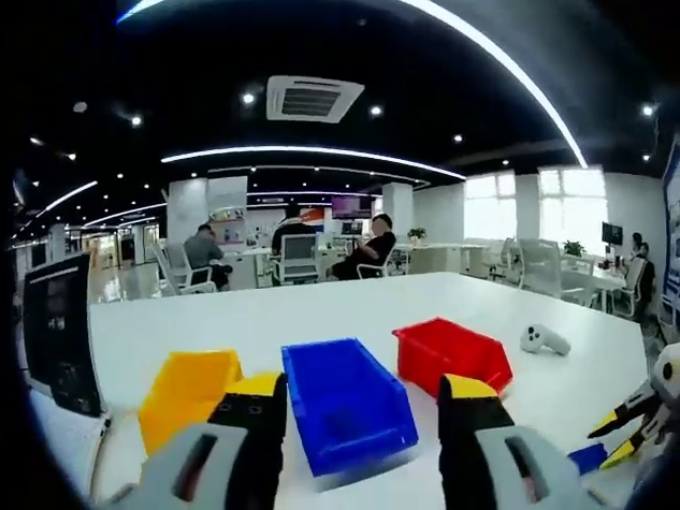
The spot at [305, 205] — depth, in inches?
216.5 inches
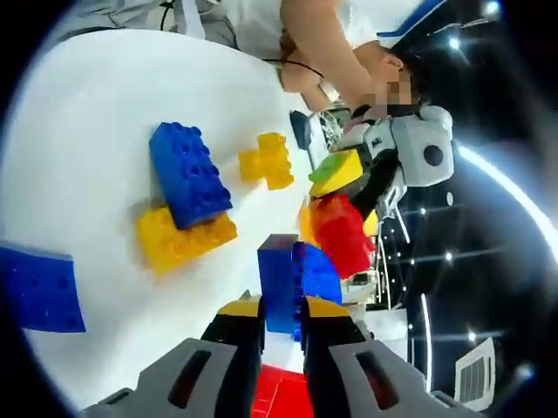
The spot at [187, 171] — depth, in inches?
3.5 inches
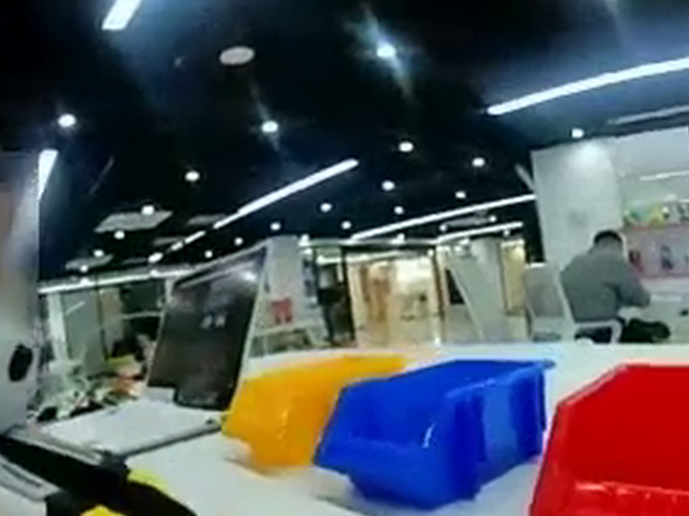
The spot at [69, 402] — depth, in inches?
39.6 inches
